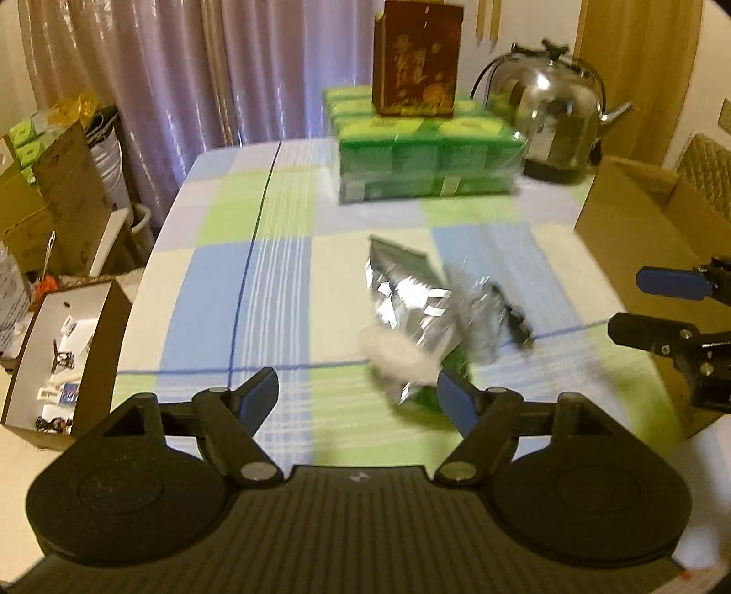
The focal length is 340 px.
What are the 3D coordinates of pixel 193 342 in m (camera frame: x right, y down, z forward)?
(-0.156, 0.047, 0.291)

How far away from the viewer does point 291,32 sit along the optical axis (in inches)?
38.25

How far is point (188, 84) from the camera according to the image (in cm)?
94.9

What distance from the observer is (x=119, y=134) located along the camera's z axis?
0.98 meters

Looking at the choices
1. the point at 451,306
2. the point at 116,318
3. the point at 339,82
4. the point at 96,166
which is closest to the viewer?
the point at 451,306

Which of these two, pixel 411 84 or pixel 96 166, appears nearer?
pixel 411 84

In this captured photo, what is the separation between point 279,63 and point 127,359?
1199mm

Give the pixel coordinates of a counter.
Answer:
(282, 274)

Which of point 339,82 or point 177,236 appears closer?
point 177,236

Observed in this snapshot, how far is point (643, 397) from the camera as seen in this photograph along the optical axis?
0.25 m

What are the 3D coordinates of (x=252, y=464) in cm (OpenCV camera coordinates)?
(-2.3, 3.6, 6.3)

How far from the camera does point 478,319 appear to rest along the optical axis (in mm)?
257

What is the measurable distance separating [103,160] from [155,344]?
1.04 metres

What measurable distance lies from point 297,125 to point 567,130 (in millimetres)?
1063

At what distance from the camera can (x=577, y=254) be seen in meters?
0.38

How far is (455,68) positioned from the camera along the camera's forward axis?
1.170 ft

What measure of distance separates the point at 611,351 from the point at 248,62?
135.3 centimetres

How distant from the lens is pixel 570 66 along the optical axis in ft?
1.34
